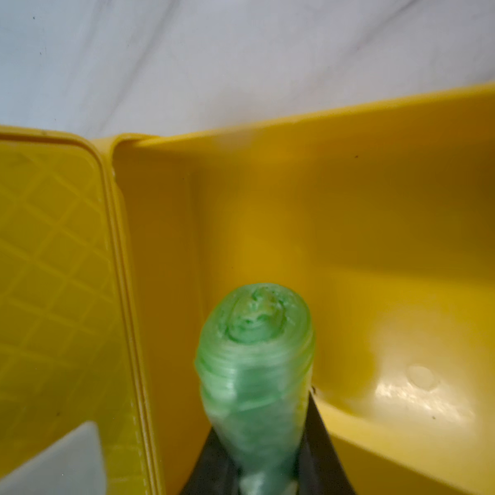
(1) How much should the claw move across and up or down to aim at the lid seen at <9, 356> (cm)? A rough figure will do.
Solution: Left 7 centimeters, up 3 centimeters.
